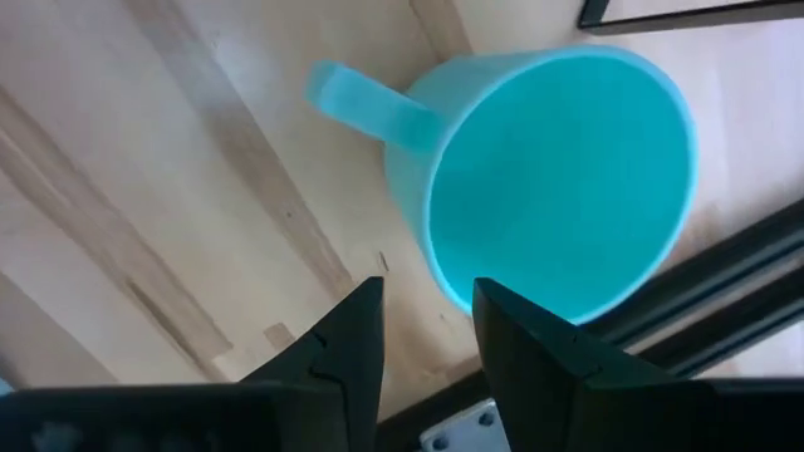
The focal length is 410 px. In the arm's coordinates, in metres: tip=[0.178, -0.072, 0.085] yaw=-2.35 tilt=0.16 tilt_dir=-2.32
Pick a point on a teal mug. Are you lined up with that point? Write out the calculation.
Teal mug: at (540, 138)
Spot straight below the gripper: (390, 195)
Offset right in the picture ~ 0.067 m
Offset up in the picture ~ 0.028 m
Picture right, in the arm's axes = (cos(yaw), sin(yaw)) = (cos(-2.35), sin(-2.35)) = (-0.703, -0.711)
Picture up, in the arm's axes = (-sin(yaw), cos(yaw)) = (0.711, -0.703)
Move = offset right * picture right + offset up * picture up = 0.067 * (-0.703, -0.711) + 0.028 * (0.711, -0.703) = (-0.027, -0.067) m
New position = tip + move = (0.178, -0.072) + (-0.027, -0.067) = (0.151, -0.139) m
Length of the move = sqrt((-0.027)**2 + (-0.067)**2) = 0.072 m
Lined up (within 0.02 m)? 0.072 >= 0.02, so no
